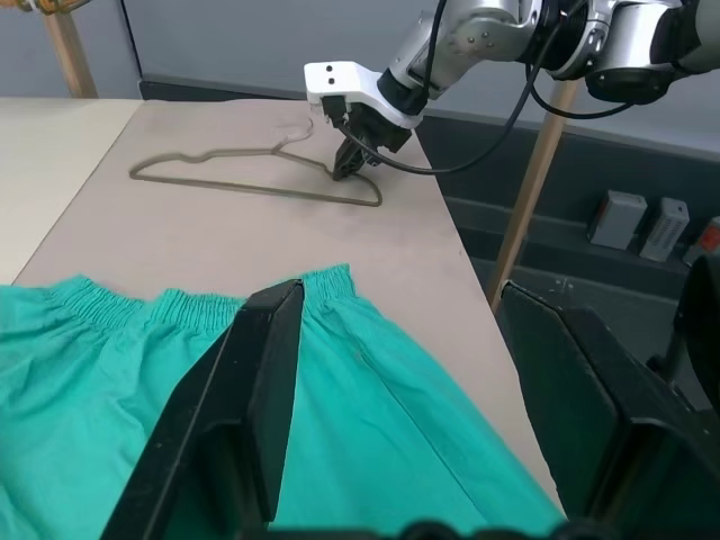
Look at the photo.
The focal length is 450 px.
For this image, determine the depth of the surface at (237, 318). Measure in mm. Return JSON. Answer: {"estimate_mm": 77}
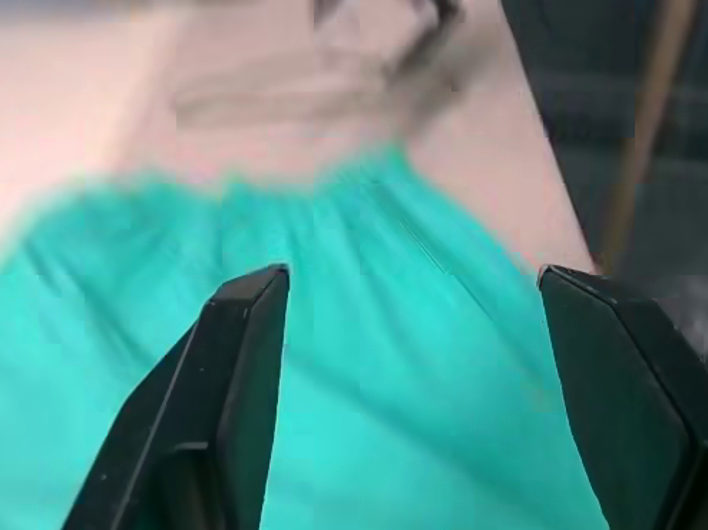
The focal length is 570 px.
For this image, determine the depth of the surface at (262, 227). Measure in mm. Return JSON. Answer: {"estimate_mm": 378}
